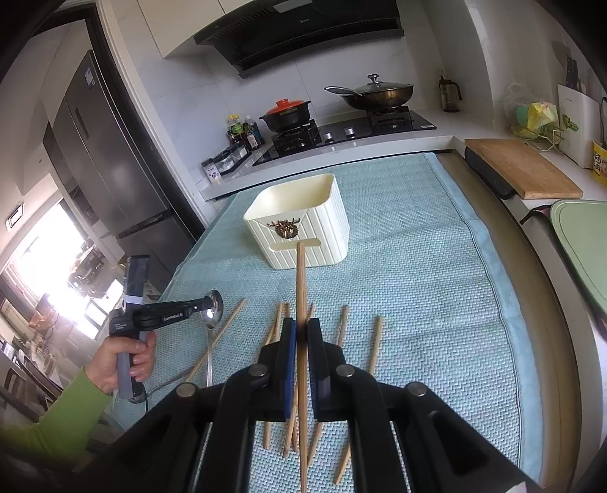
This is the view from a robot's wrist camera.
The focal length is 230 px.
Give me the depth of point x=208, y=153. Roughly is fine.
Answer: 945mm.
Would point x=196, y=234 be more than 500mm from the camera in this shot? (yes/no)
Answer: Yes.
How distant is point x=384, y=359 from point x=240, y=211? Roughly is fine.
Answer: 606mm.
Is point x=384, y=359 nearer the camera than point x=240, y=211 is? (yes/no)
Answer: Yes.
Which is the more faraway one, point x=170, y=85 or point x=448, y=360?
Answer: Point x=170, y=85.
What's the depth to point x=257, y=189? Roughly is fine.
Answer: 787mm.
